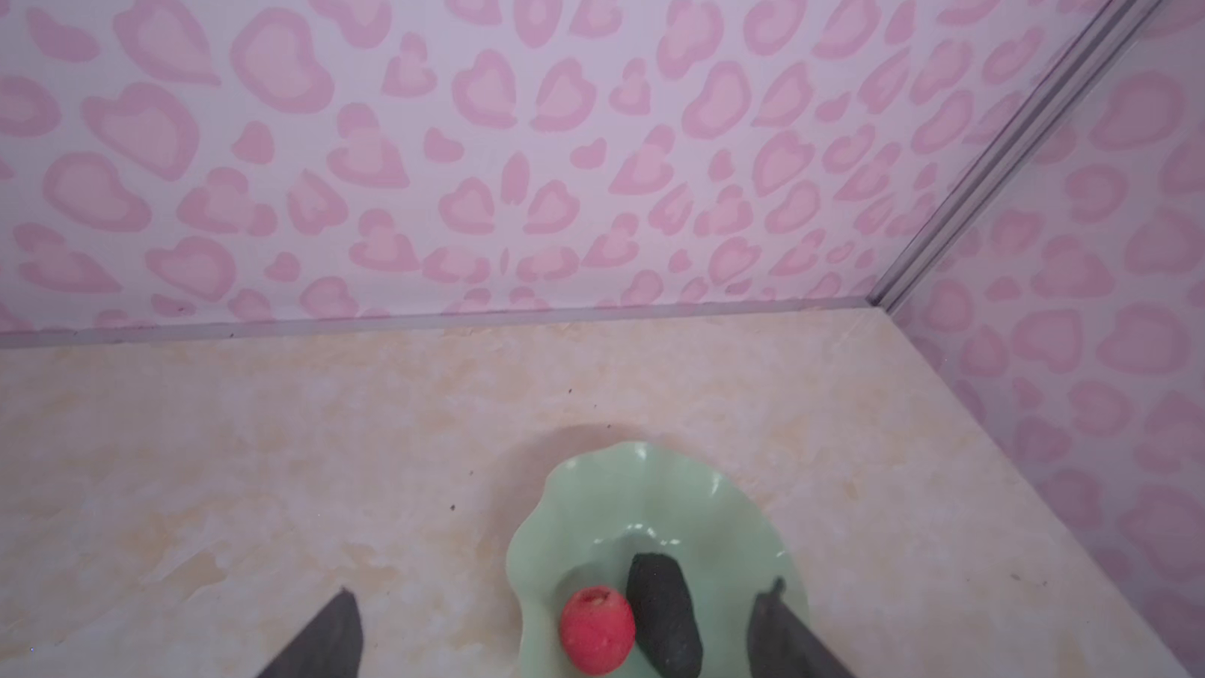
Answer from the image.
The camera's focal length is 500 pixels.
The camera's distance to the pale green fruit bowl at (x=631, y=498) comes out to 438 mm.
The real width of the small red fake fruit at (x=596, y=620) is roughly 53 mm.
Looking through the camera, the dark avocado at (x=666, y=632) is about 362 mm away.
